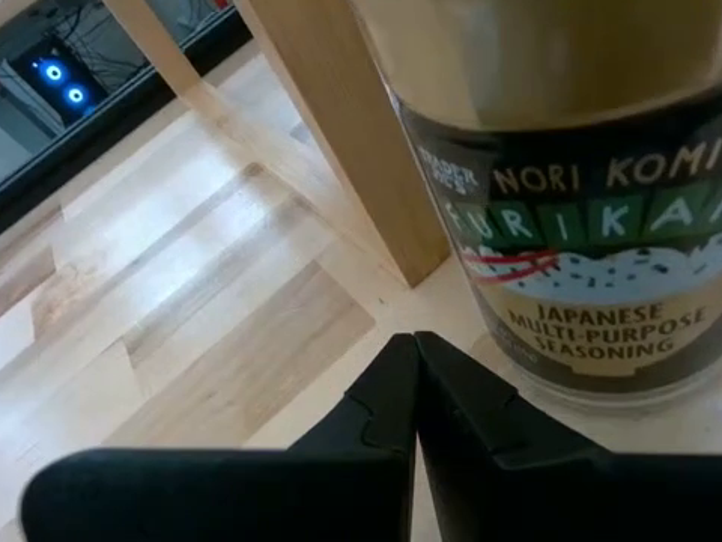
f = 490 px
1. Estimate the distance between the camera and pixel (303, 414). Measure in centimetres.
15.1
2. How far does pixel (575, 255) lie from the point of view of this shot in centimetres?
7.8
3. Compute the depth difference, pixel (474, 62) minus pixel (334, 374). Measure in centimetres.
-9.2
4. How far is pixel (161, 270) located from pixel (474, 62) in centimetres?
19.9
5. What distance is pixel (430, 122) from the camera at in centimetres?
7.5
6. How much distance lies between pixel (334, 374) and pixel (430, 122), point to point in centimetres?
10.0
